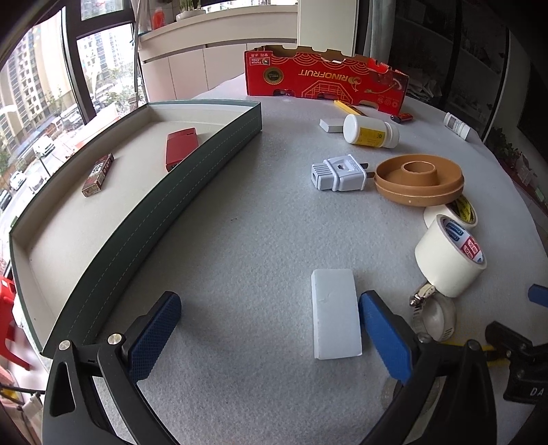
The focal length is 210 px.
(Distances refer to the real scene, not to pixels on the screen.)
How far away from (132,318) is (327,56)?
59.7 centimetres

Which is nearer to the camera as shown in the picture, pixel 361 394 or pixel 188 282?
pixel 361 394

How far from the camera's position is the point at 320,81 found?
28.2cm

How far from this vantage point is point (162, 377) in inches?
3.31

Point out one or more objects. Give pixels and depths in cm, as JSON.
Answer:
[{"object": "white rectangular block", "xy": [335, 313], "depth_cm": 10.0}, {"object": "green tray", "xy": [144, 212], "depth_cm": 11.3}, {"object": "small brown pack", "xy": [98, 174], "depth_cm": 16.6}, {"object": "red box", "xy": [180, 147], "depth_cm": 18.2}]

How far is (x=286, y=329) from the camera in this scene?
0.104m

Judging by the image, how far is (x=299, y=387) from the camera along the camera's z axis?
0.085m

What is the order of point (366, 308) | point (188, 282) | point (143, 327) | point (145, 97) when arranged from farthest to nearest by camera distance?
point (145, 97) → point (188, 282) → point (366, 308) → point (143, 327)

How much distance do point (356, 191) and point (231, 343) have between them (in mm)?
149

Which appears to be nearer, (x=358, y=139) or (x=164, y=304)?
(x=164, y=304)

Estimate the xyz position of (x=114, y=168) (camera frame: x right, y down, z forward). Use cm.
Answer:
(-17.9, -7.6, 18.8)

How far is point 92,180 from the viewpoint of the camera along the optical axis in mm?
162

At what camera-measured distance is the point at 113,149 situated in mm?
220

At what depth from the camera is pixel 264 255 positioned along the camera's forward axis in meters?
0.131

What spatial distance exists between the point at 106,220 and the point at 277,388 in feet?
0.591

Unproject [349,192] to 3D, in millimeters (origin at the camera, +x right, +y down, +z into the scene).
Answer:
(68, -35, 165)

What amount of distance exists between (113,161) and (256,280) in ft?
0.773

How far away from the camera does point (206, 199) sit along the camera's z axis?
0.160 meters
